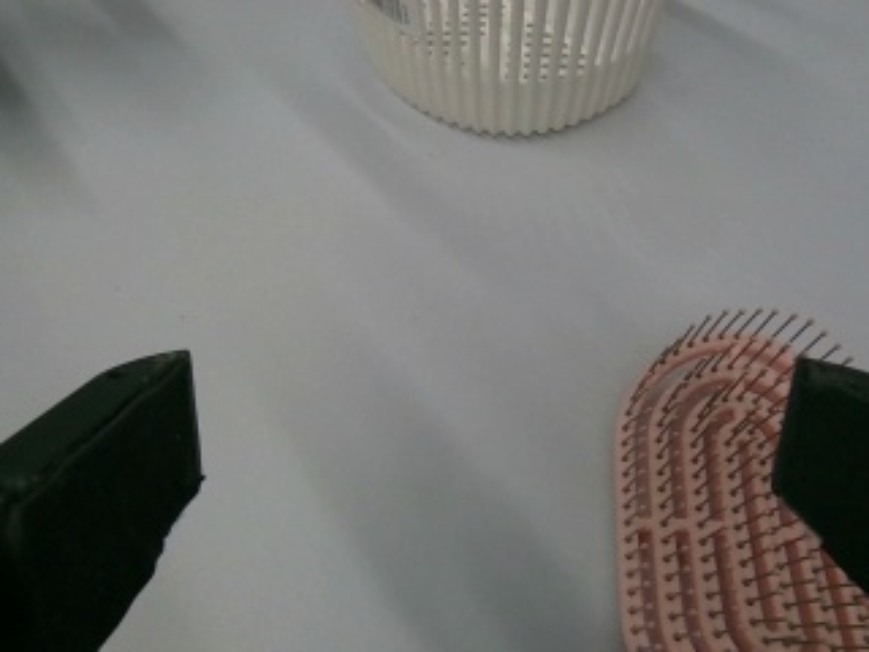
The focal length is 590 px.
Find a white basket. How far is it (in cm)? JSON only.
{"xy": [511, 66], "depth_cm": 23.0}
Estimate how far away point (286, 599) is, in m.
0.175
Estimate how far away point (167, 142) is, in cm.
28.4
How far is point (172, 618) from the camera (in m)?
0.174
